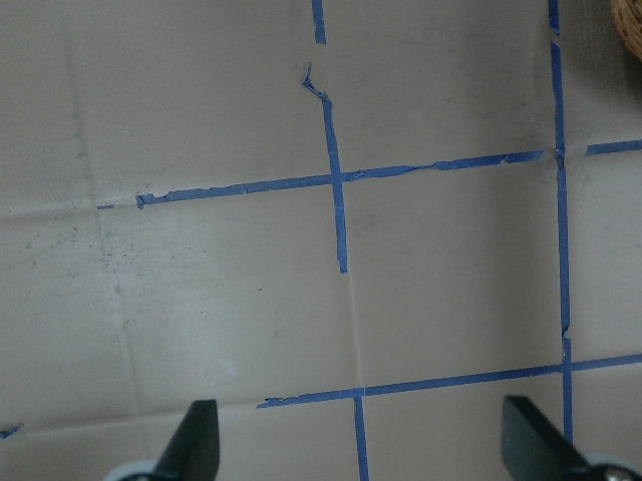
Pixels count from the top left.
Find the depth of the spot at (165,52). Answer: 0.461 m
Tell me if the spot at (368,280) is nearer to the camera than 0.4 m. Reply YES or NO. Answer: NO
Distance of the spot at (575,36) from the lens? Answer: 0.469 m
How far back from the lens is the spot at (22,231)? Answer: 0.482 m
How far off is the spot at (176,217) from whoever took this picture? Answer: 0.484 m
Is the spot at (563,23) less than 1 m away from where the picture was taken? Reply YES or NO. Answer: YES
Please tell me the depth of the spot at (504,214) as seen from the camera. Answer: 0.494 m
